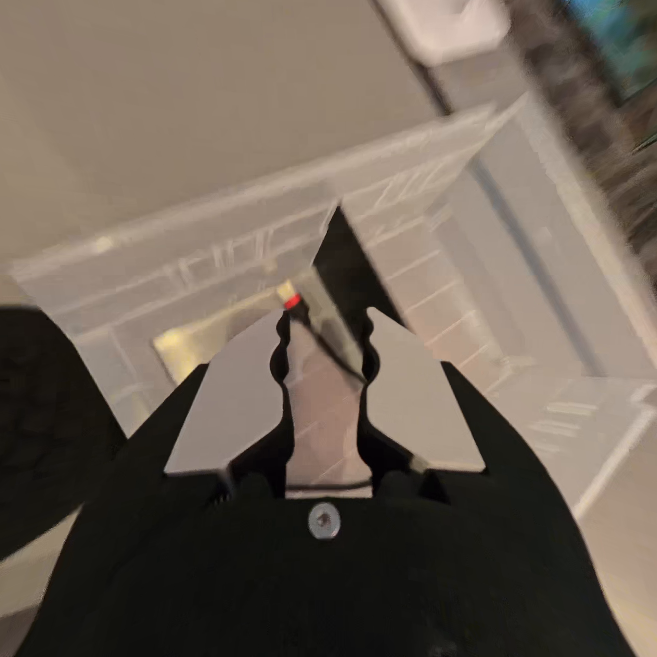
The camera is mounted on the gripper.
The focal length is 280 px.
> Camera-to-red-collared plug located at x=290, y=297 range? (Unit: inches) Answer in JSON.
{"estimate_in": 8.6}
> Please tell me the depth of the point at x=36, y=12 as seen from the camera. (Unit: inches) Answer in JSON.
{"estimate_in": 7.7}
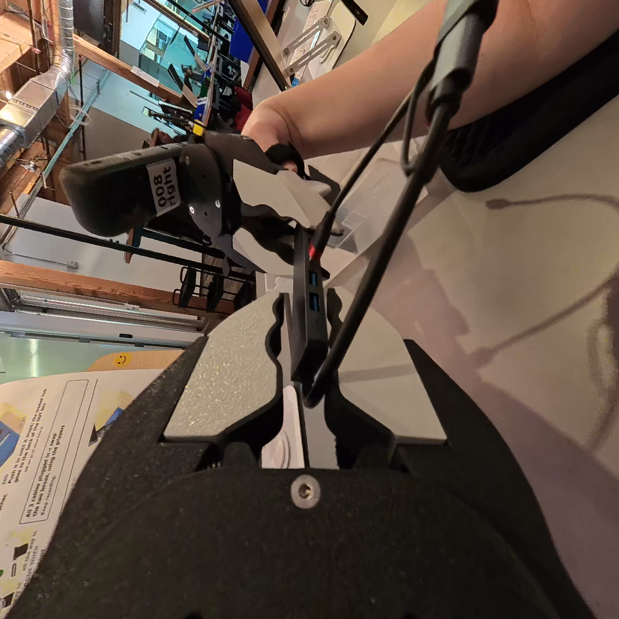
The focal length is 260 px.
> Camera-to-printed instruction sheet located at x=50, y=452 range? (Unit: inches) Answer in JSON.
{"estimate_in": 13.7}
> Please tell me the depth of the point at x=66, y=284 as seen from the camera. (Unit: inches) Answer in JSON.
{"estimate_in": 95.9}
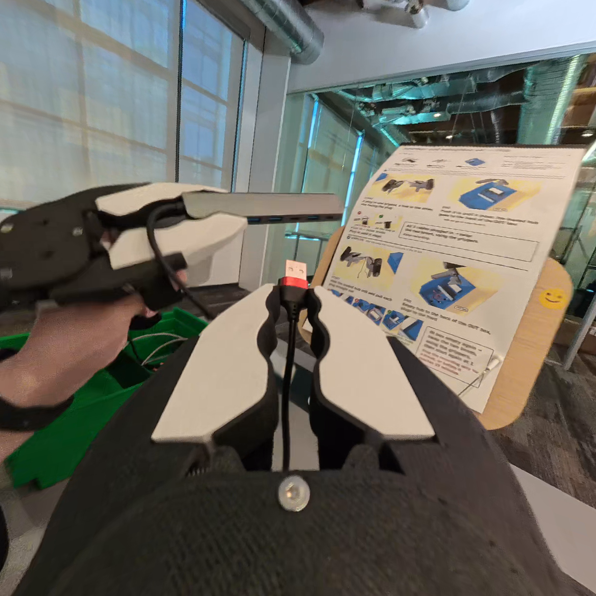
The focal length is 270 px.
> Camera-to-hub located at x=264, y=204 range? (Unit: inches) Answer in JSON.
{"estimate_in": 8.2}
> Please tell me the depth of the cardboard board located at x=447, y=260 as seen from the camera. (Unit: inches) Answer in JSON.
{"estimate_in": 15.5}
